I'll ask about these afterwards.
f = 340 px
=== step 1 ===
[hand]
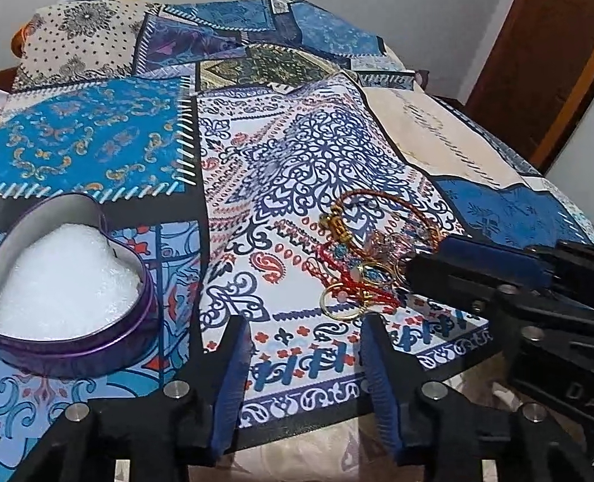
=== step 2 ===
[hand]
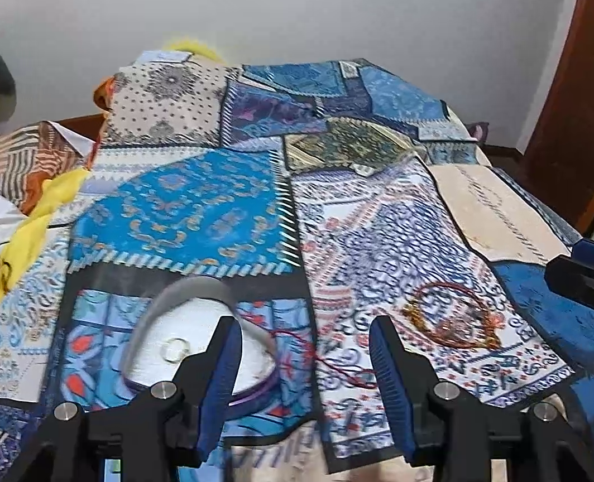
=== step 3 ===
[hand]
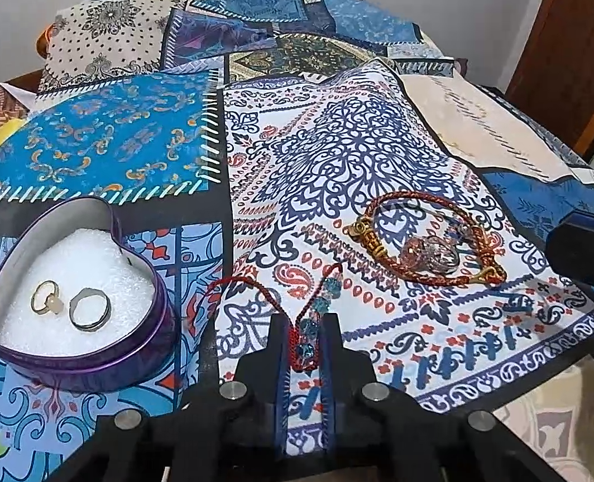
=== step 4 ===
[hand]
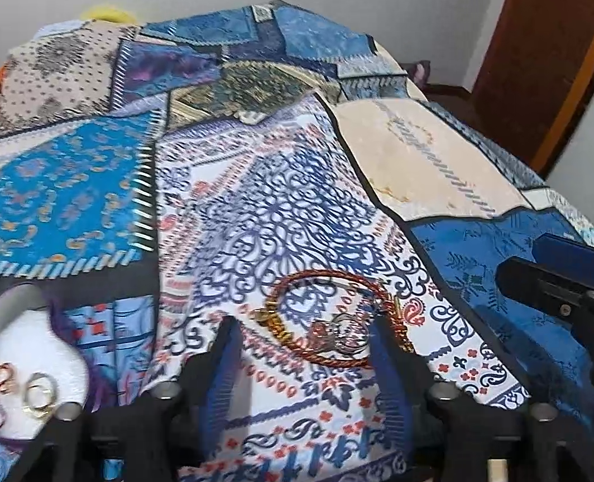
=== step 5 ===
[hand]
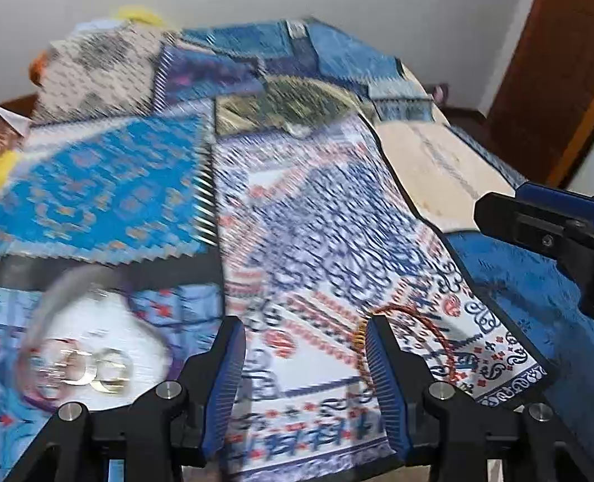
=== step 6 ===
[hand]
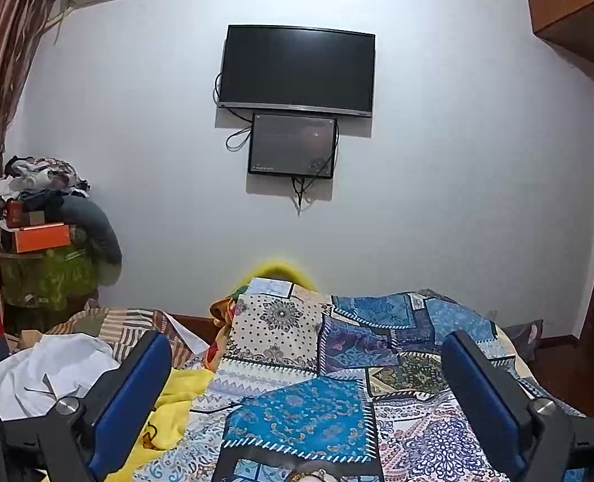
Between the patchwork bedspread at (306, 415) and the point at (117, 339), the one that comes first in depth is the patchwork bedspread at (306, 415).
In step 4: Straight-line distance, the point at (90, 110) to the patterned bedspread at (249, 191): 39.0 cm.
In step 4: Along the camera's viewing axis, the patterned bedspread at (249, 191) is 22.0 cm out.
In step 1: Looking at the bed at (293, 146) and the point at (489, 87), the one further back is the point at (489, 87).
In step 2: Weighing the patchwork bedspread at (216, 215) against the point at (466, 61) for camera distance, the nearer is the patchwork bedspread at (216, 215).
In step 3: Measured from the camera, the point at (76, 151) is 23.0 cm away.
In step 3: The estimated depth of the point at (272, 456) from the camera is 6.4 cm.
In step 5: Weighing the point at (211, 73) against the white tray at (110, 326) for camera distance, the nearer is the white tray at (110, 326).
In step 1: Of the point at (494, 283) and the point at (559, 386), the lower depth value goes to the point at (559, 386).
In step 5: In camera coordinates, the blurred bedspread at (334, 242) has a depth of 21.6 cm.
